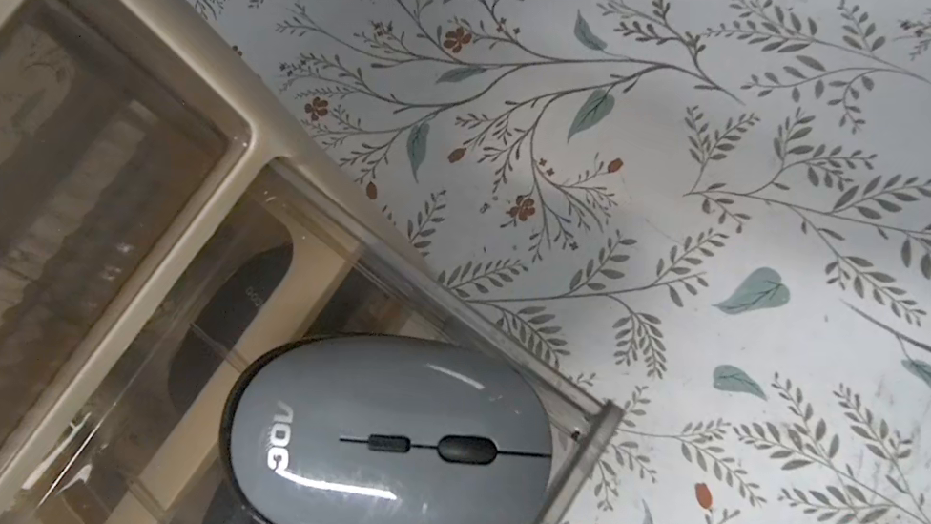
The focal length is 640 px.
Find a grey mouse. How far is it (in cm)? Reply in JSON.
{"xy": [384, 437], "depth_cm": 18.2}
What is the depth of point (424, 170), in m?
0.348
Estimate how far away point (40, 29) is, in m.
0.120
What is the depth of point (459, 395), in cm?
18.4
